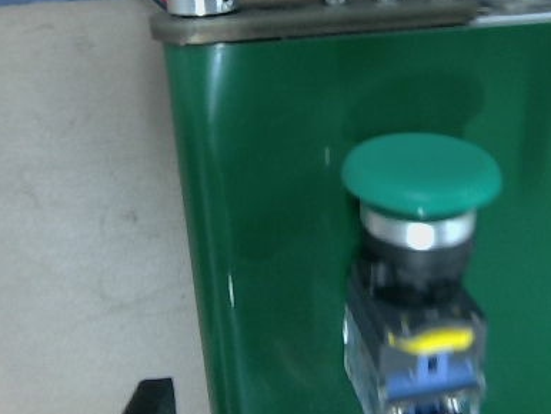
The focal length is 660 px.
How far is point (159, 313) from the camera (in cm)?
26.6
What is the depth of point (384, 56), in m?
0.17
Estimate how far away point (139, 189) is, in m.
0.25
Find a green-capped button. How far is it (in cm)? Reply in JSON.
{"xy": [426, 177], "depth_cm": 16.8}
